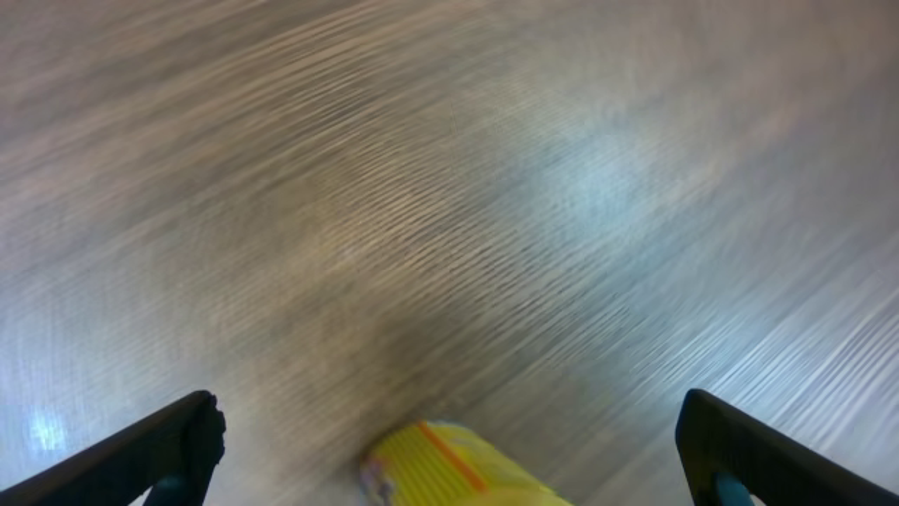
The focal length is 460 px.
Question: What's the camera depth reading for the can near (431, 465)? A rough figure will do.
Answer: 15 centimetres

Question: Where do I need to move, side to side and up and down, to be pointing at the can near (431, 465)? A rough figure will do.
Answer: left: 0 centimetres and down: 5 centimetres

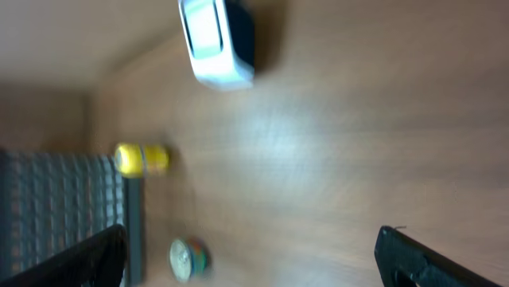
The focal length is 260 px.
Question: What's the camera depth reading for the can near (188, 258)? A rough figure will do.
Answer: 45 centimetres

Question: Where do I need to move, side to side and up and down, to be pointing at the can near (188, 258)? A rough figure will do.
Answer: left: 11 centimetres and down: 30 centimetres

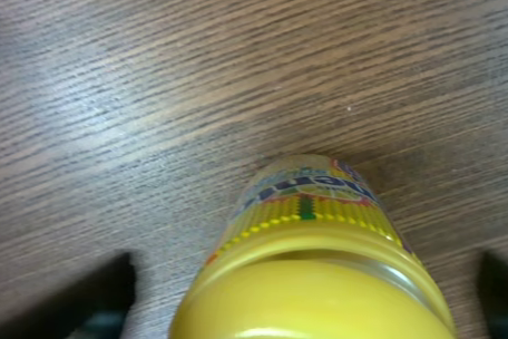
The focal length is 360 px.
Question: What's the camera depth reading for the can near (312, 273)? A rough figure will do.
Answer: 6 centimetres

